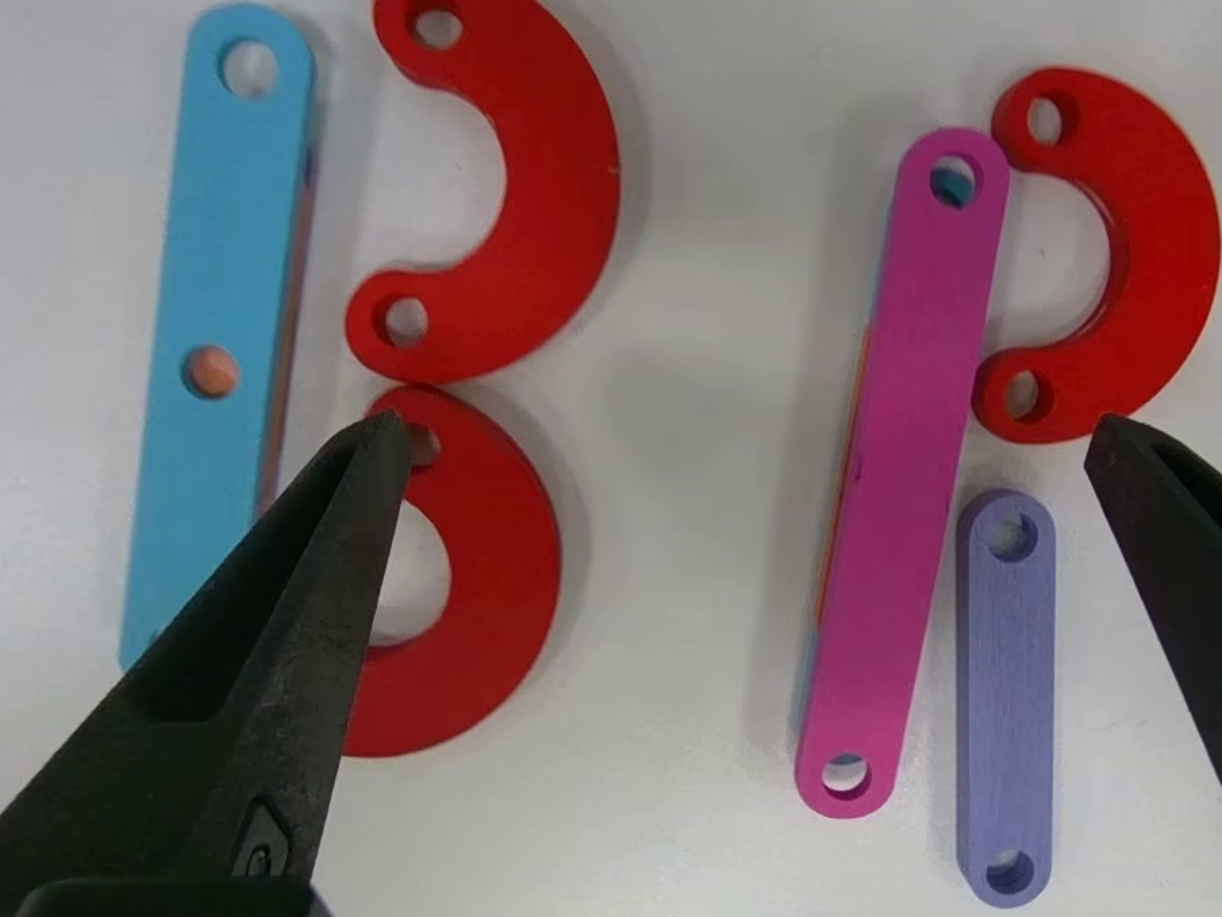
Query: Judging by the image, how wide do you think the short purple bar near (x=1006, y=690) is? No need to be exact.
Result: roughly 2 cm
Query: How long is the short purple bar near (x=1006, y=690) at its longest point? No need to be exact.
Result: roughly 9 cm
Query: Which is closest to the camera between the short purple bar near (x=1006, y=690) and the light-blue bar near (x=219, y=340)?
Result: the light-blue bar
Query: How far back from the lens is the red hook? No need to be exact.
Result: roughly 16 cm
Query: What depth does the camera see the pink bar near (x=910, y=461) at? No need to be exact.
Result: roughly 16 cm
